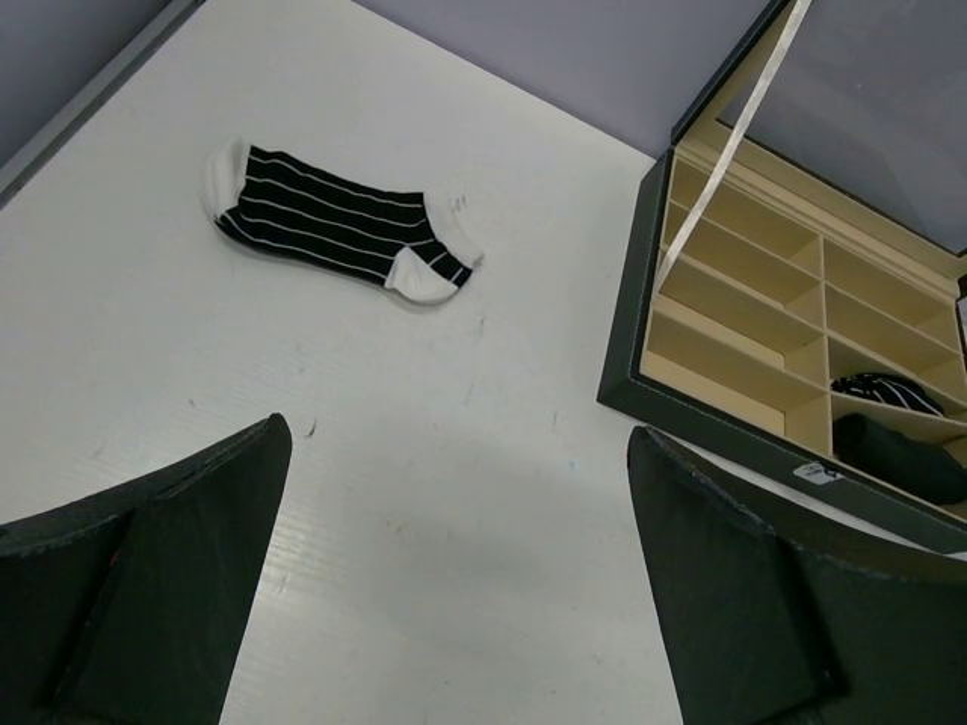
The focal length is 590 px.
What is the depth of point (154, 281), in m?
0.364
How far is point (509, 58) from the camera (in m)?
0.540
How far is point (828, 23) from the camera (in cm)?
45.0
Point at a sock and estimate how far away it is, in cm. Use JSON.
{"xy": [395, 240], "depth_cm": 42.5}
